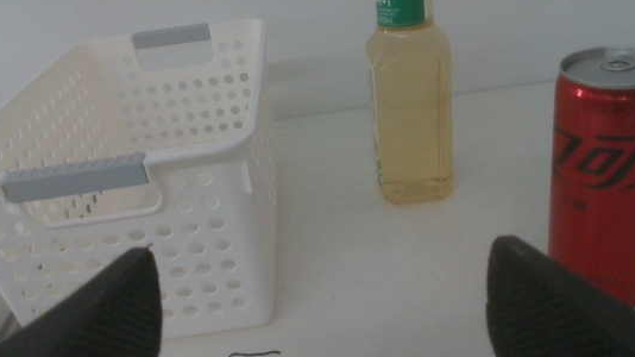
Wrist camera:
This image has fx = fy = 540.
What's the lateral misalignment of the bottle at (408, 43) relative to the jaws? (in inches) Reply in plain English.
Roughly 2.7 in right for the bottle at (408, 43).
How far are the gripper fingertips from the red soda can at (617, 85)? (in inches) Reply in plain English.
My estimate: 7.9 in.
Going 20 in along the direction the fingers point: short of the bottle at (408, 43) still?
No.
